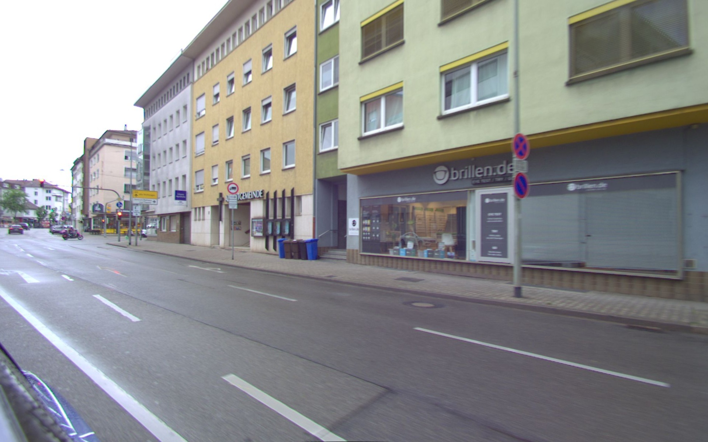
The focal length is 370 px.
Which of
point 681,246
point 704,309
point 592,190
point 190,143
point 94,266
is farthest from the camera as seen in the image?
point 190,143

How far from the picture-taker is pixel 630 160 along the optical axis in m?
8.53

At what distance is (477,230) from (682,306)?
497 cm

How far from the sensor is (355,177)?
15.6 metres

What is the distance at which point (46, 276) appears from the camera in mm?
11066

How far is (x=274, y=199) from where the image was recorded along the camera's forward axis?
20.1m

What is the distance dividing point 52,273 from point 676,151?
17.2m

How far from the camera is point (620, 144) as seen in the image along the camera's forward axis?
8682 millimetres

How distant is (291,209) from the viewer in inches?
769

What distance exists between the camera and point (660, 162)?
320 inches

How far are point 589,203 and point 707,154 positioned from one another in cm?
228

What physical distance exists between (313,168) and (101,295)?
11201mm

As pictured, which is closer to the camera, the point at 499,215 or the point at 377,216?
the point at 499,215

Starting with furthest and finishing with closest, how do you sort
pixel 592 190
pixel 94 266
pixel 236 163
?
pixel 236 163
pixel 94 266
pixel 592 190

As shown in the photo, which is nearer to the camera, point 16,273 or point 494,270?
point 494,270

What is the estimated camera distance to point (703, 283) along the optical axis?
757cm

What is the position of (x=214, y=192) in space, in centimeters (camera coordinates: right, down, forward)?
(-975, -197, 2678)

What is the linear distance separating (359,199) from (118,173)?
62.4 m

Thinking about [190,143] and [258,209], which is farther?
[190,143]

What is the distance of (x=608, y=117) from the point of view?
8.04m

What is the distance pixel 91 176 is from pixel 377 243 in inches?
3127

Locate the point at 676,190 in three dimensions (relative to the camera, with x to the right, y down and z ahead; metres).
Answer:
(7.03, -0.60, 7.88)

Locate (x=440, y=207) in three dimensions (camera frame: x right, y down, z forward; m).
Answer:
(4.96, -0.62, 19.96)
